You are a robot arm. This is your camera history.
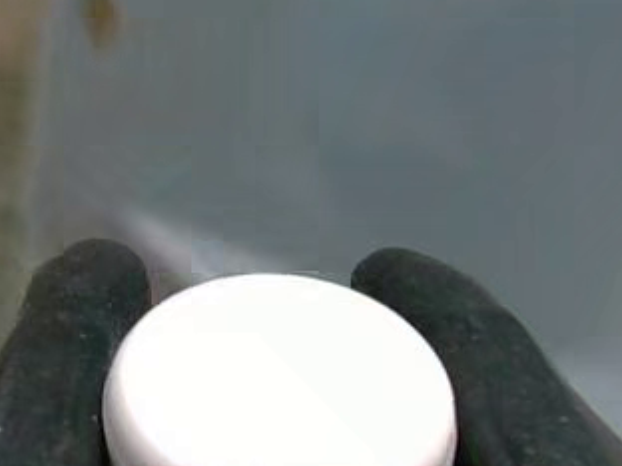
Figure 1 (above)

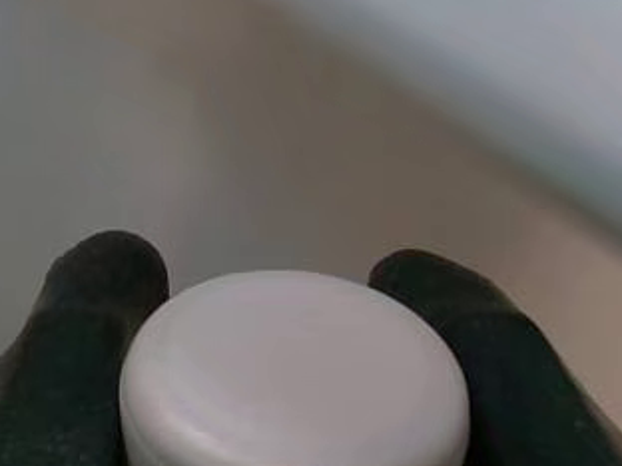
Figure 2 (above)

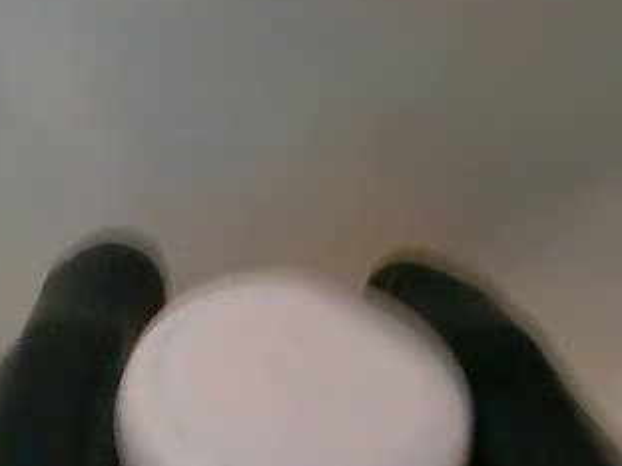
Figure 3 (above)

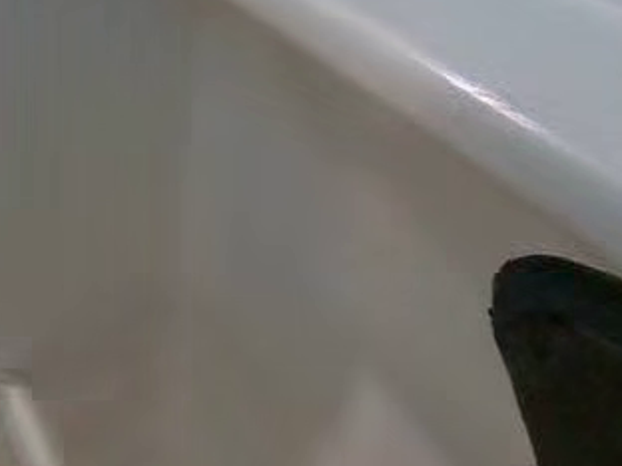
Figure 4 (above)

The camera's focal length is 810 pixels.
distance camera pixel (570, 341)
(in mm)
84

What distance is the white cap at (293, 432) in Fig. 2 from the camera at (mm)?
59

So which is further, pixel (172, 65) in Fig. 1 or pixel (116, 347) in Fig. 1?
pixel (172, 65) in Fig. 1

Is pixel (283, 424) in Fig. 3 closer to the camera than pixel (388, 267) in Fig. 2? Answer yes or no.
Yes.

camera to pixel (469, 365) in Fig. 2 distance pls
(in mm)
72

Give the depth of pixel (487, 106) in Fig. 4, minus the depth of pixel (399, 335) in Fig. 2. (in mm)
22

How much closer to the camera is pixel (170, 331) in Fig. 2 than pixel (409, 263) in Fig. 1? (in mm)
26

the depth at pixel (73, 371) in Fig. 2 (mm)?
65

